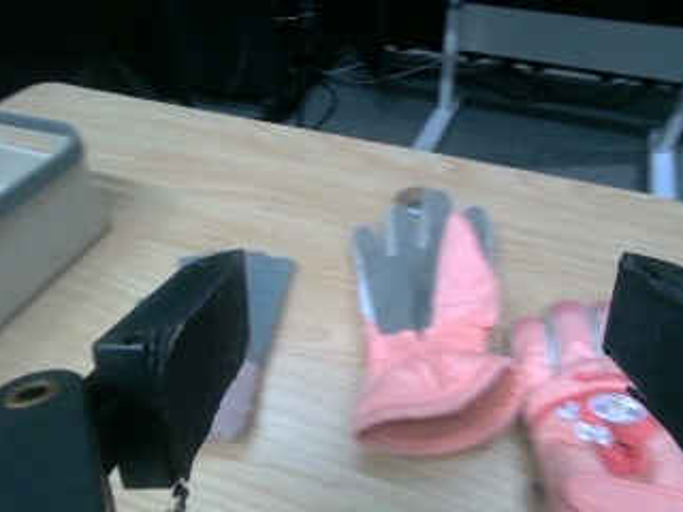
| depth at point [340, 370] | 31.6 centimetres |
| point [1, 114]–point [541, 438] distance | 47.6 centimetres |
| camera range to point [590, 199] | 42.3 centimetres |
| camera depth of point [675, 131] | 135.7 centimetres |
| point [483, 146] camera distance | 153.9 centimetres |
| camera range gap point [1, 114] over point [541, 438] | 16.1 centimetres |
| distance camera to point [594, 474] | 21.4 centimetres |
